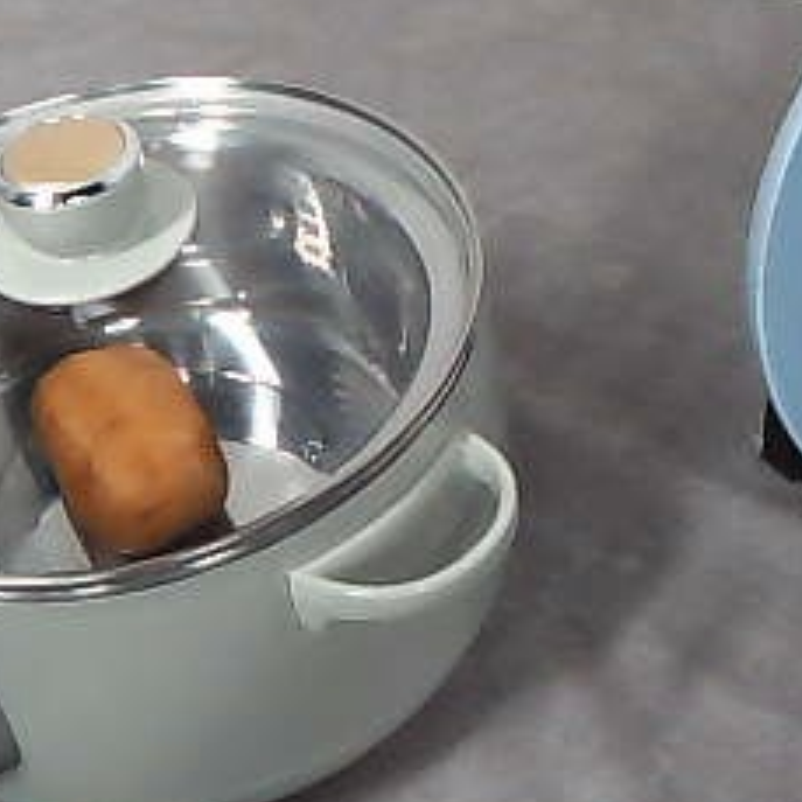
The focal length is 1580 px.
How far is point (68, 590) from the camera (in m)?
0.425
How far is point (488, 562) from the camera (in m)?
0.437
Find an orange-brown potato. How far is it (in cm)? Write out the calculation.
Location: (124, 429)
Opposite edges: (58, 476), (204, 416)
Apparent size = sqrt((204 - 58)**2 + (476 - 416)**2) = 158 px
Physical size ~ 5.3 cm
Depth = focal length * physical size / apparent size = 1580 * 5.3 / 158 = 53.0 cm
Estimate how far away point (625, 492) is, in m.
0.591
